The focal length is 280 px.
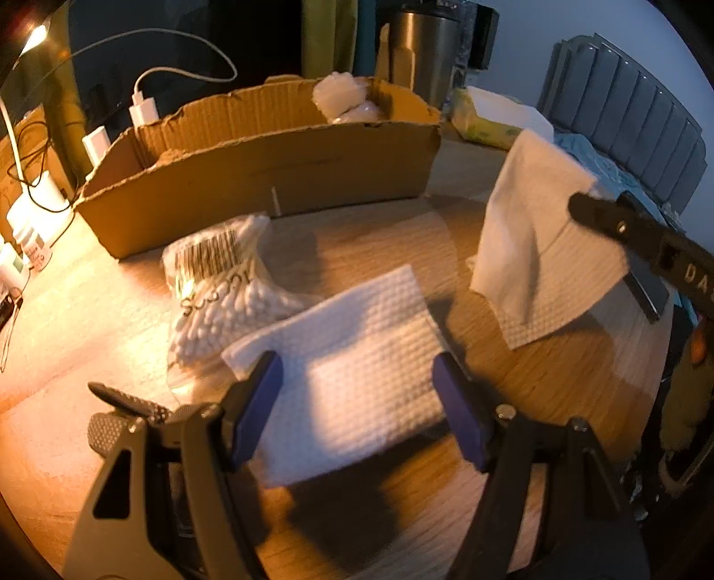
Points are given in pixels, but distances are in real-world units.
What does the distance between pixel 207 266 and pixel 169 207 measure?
0.066 meters

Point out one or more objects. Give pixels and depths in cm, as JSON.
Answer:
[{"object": "folded white cloth", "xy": [357, 357], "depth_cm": 12.2}]

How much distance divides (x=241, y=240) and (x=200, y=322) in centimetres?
4.5

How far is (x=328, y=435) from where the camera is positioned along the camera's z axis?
0.329 ft

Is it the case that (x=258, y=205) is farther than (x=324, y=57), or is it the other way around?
(x=324, y=57)

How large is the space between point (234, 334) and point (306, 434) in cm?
5.4

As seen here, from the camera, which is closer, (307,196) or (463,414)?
(463,414)

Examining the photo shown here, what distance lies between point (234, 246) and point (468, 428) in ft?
0.410

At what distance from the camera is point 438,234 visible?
7.11 inches

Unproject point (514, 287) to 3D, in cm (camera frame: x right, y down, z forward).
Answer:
(9.1, -0.1, 13.7)

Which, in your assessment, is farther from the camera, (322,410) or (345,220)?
(345,220)

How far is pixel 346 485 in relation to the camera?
0.312ft

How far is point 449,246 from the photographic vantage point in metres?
0.174

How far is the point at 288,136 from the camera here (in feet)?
0.414

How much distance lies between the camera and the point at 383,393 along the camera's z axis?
0.112m

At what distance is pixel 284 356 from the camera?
0.386ft

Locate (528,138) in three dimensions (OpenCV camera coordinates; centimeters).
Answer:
(11.0, -9.5, 12.8)

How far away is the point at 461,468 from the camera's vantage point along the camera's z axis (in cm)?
9.9
